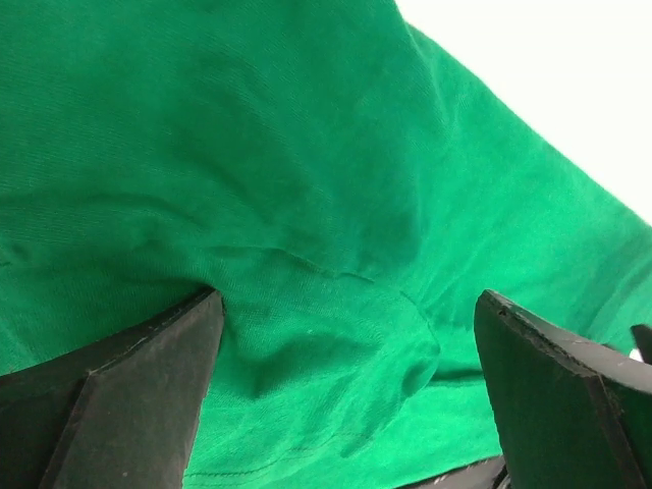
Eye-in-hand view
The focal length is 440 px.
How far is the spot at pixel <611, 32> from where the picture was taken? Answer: Roughly 18.2 centimeters.
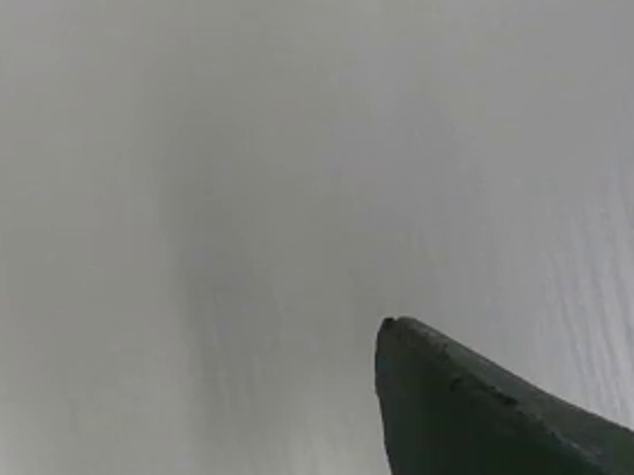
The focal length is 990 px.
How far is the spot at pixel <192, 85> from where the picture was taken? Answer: Roughly 27.1 centimeters.
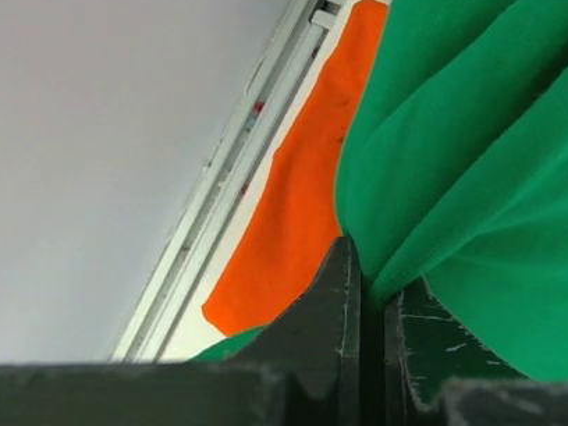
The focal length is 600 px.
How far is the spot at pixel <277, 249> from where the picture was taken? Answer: Roughly 34.5 centimeters.
